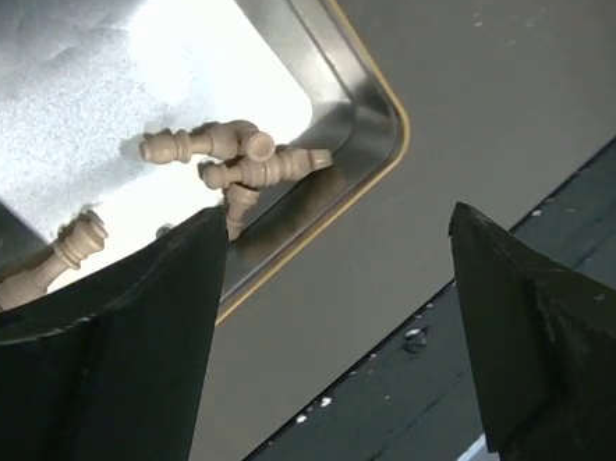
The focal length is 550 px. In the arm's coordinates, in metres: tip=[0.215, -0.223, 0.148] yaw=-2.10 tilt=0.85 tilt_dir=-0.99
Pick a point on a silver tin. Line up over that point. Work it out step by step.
Silver tin: at (48, 53)
Where the gripper would land: (225, 161)
Error right in the image ≈ -0.071 m
Error up in the image ≈ 0.050 m
Image right, in the arm's axes = (cos(yaw), sin(yaw)) = (cos(-2.10), sin(-2.10)) = (-0.505, -0.863)
Image up, in the arm's axes = (-sin(yaw), cos(yaw)) = (0.863, -0.505)
Move = error right × image right + error up × image up = -0.071 × (-0.505, -0.863) + 0.050 × (0.863, -0.505) = (0.079, 0.036) m
Goal = tip + move = (0.215, -0.223) + (0.079, 0.036) = (0.294, -0.187) m
Length of the move = √(0.079² + 0.036²) = 0.087 m
Lined up before the move (within 0.02 m)? 0.087 ≥ 0.02, so no
